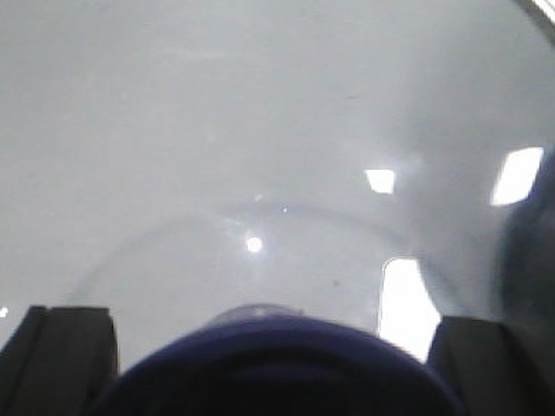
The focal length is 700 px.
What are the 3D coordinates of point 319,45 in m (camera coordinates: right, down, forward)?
(0.015, -0.059, 0.253)

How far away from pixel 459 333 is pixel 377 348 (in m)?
0.023

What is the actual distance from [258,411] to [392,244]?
0.597 feet

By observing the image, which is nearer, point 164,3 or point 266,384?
point 266,384

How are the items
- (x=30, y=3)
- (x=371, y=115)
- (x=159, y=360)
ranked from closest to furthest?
(x=159, y=360), (x=30, y=3), (x=371, y=115)

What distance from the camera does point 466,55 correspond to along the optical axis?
0.260 m

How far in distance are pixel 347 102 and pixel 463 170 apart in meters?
0.053

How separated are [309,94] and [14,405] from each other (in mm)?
186

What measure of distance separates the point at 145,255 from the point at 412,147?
108 mm

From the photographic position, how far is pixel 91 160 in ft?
0.817

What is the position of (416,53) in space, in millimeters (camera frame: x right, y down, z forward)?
(51, -57, 258)

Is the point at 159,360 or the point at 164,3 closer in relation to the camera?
the point at 159,360

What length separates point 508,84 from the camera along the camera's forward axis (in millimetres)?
264

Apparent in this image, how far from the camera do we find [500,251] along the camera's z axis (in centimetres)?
27.6

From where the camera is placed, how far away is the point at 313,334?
9.1 cm

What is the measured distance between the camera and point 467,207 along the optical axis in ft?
0.891

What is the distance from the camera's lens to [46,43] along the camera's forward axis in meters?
0.241

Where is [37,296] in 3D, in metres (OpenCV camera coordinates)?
(-0.088, 0.032, 0.255)

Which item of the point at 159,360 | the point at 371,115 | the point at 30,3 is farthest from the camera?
the point at 371,115

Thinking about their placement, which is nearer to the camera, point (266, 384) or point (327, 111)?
point (266, 384)

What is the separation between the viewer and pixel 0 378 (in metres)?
0.091

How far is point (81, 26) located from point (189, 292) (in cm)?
10.3

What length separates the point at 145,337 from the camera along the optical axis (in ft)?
0.864
